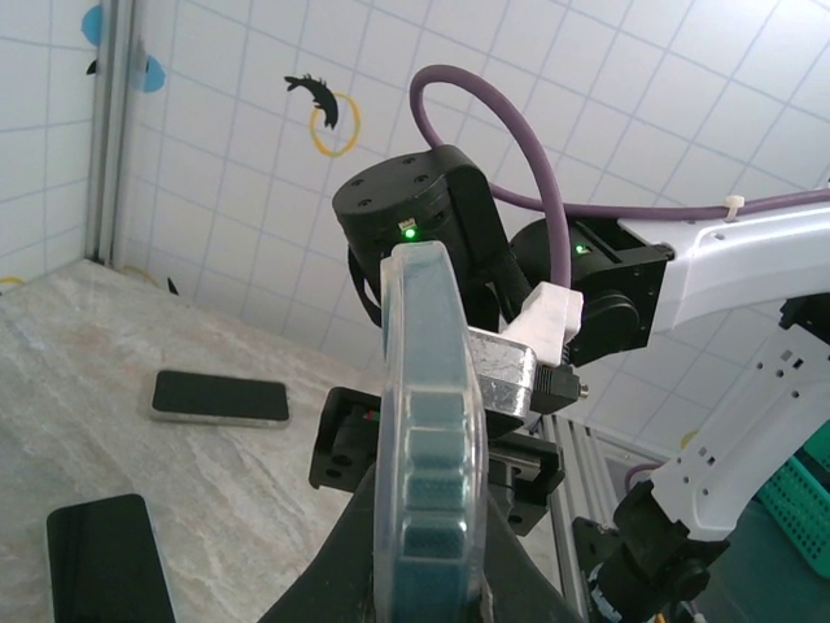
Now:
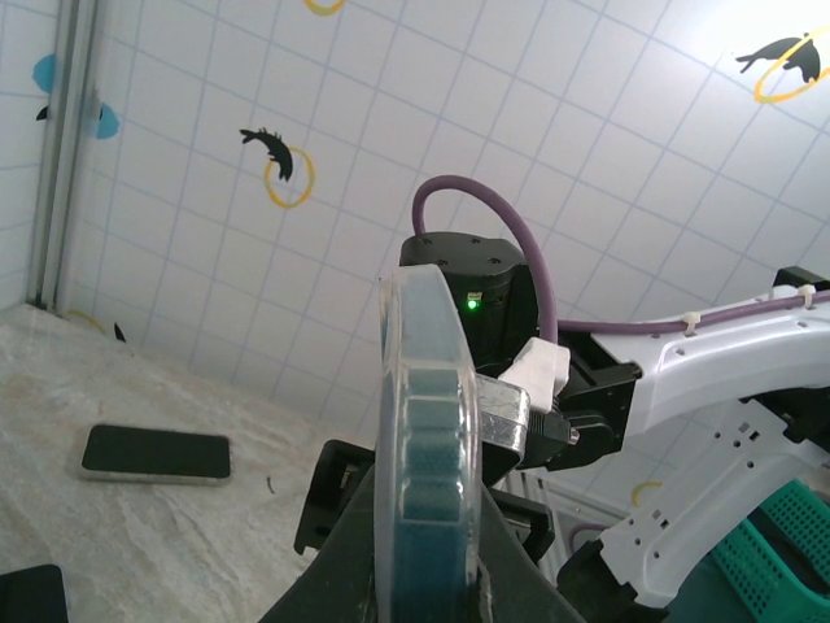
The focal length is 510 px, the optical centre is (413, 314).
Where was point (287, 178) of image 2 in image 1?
[332, 125]
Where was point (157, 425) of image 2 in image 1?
[217, 371]
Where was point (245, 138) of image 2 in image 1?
[290, 85]
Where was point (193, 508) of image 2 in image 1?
[257, 448]
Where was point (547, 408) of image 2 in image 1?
moved
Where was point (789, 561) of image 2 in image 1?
out of view
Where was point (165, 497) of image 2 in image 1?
[230, 438]
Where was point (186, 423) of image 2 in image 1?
[243, 370]
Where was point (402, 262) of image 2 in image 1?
moved
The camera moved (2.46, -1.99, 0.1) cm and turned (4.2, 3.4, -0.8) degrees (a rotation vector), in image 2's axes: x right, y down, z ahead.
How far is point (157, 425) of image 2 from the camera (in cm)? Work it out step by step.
In image 1: (217, 371)
Lens distortion: small
With the camera's turn undone = (217, 371) rotated by (-4.2, -3.4, 0.8) degrees = (178, 408)
Disparity in x = 178 − 157 = 21 px
Pixels from centre = 178 − 413 = -235 px
Depth = (focal length × move right − pixels from centre × move ahead) / disparity = (510 × 2.46 − (-235) × 0.1) / 21 = (1254.6 − (-23.5)) / 21 = 1278.1 / 21 = 60.9 cm
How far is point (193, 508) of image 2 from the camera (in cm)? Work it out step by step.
In image 1: (257, 448)
Lens distortion: small
With the camera's turn undone = (257, 448) rotated by (-4.2, -3.4, 0.8) degrees = (217, 490)
Disparity in x = 217 − 193 = 24 px
Pixels from centre = 217 − 413 = -196 px
Depth = (focal length × move right − pixels from centre × move ahead) / disparity = (510 × 2.46 − (-196) × 0.1) / 24 = (1254.6 − (-19.6)) / 24 = 1274.2 / 24 = 53.1 cm
